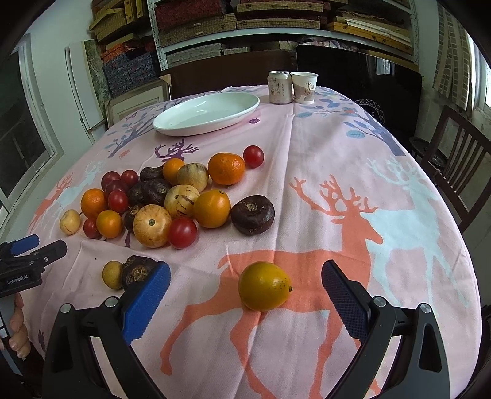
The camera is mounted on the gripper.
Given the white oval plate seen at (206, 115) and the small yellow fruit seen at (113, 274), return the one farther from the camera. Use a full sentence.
Between the white oval plate seen at (206, 115) and the small yellow fruit seen at (113, 274), the greater distance from the camera belongs to the white oval plate.
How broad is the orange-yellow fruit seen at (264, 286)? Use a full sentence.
The breadth of the orange-yellow fruit seen at (264, 286) is about 37 mm.
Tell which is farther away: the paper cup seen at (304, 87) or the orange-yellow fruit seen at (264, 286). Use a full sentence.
Of the pair the paper cup seen at (304, 87) and the orange-yellow fruit seen at (264, 286), the one farther out is the paper cup.
